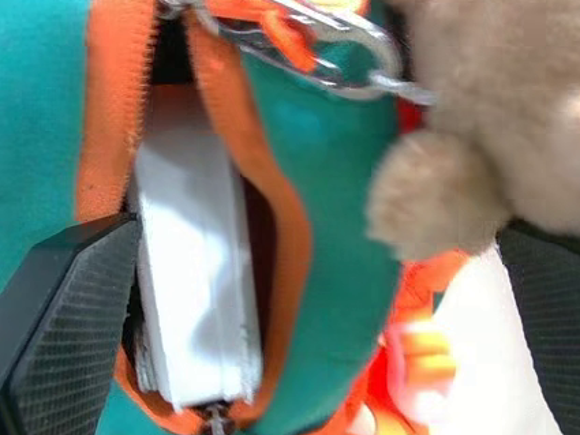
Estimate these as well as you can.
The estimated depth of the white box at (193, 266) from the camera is 10.9 cm.
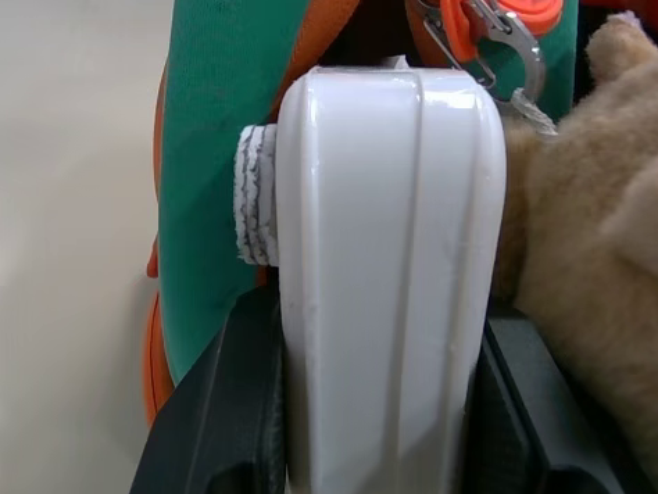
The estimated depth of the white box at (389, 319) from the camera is 6.5 cm.
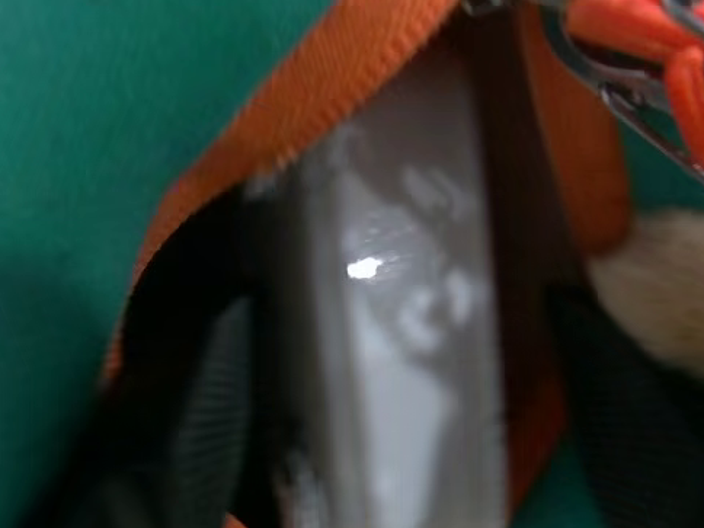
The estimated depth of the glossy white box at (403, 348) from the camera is 8.0 cm.
